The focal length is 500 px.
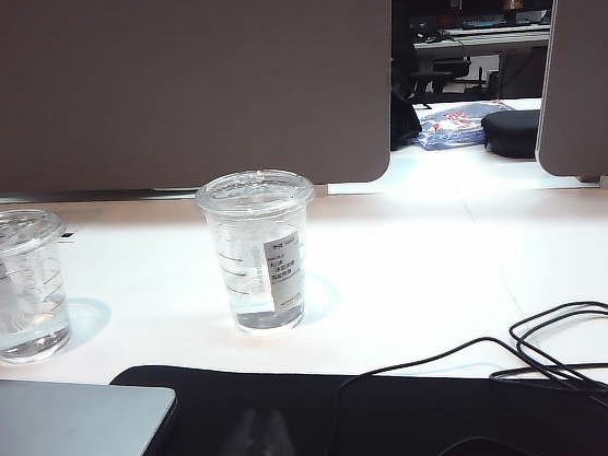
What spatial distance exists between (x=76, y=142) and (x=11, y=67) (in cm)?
12.6

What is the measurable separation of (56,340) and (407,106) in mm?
794

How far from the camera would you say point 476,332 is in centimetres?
40.9

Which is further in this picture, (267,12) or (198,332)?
(267,12)

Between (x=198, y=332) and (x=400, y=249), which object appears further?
(x=400, y=249)

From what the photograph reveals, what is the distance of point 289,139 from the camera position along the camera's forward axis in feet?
2.328

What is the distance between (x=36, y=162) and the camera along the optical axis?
0.763m

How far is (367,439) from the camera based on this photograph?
0.305m

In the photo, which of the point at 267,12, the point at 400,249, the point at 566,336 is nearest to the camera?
the point at 566,336

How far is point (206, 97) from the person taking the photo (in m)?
0.693

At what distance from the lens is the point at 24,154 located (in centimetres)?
75.9

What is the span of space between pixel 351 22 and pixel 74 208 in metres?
0.492

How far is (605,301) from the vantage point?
1.442ft

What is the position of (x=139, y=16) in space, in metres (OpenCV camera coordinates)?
(-0.212, -0.271, 0.653)

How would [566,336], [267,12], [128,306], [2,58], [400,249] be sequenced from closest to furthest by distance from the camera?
[566,336], [128,306], [400,249], [267,12], [2,58]

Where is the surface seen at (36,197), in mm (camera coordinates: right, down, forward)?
(-435, -50, 823)

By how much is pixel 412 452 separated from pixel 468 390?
0.069 meters

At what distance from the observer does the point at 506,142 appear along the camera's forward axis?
0.872m

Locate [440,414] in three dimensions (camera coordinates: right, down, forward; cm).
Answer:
(8.8, 12.1, 31.9)

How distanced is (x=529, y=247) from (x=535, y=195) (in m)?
0.180

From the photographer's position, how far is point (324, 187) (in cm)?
75.9

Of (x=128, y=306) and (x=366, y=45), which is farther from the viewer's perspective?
(x=366, y=45)

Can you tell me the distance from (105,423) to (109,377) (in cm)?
8.5
